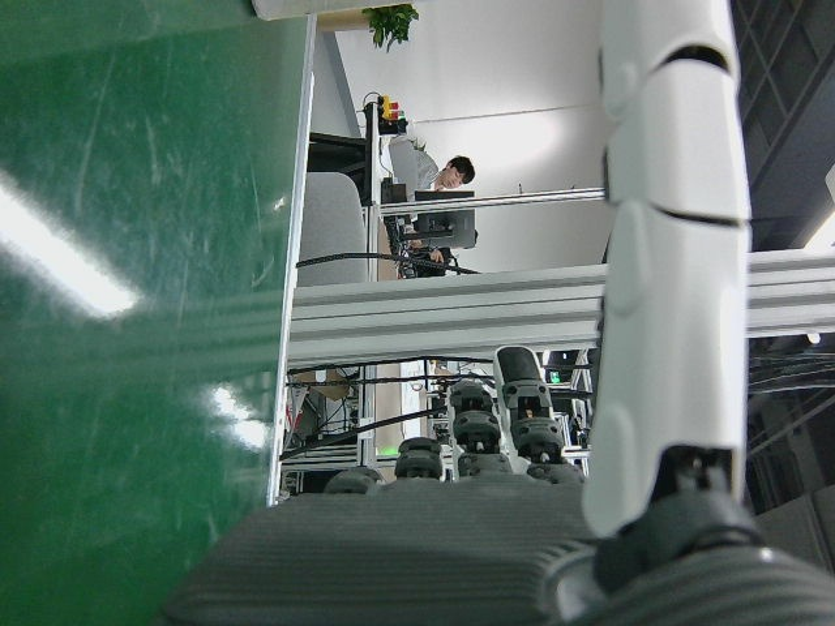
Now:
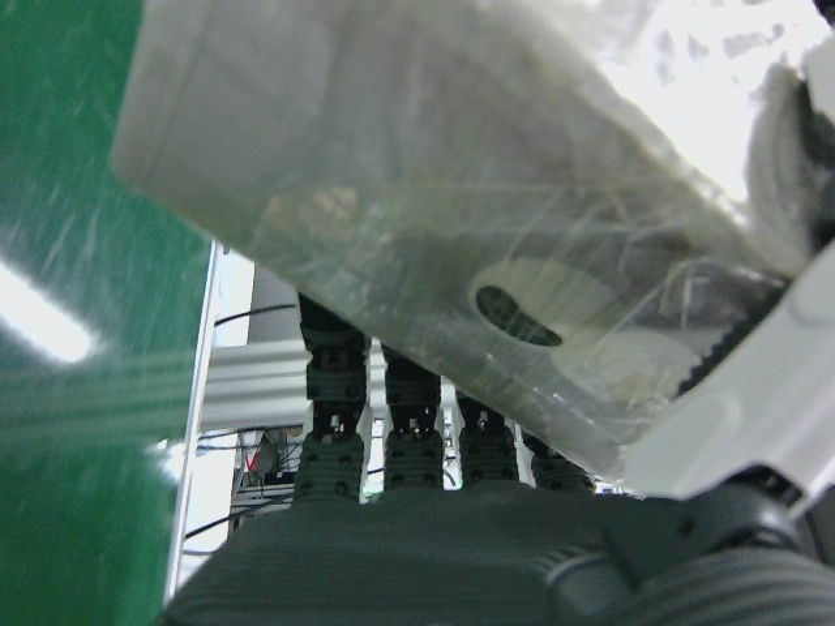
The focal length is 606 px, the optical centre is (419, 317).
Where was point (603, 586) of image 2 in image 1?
on the gripper
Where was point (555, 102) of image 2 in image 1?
out of view
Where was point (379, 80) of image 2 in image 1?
out of view
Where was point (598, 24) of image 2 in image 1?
out of view
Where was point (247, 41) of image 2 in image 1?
out of view
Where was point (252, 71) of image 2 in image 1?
out of view
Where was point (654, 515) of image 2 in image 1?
on the gripper
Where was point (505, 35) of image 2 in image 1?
out of view
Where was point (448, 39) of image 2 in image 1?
out of view
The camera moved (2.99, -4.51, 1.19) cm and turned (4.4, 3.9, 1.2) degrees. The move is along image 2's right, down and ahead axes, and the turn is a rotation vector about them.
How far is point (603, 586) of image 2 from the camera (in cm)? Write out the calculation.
Same point in image 1: it moves with the camera, so can't triangulate
Depth by eye ≈ 7.0 cm
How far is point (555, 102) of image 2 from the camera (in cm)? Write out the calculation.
Same point in image 1: out of view, so can't triangulate
Depth by eye ≈ 7.7 cm
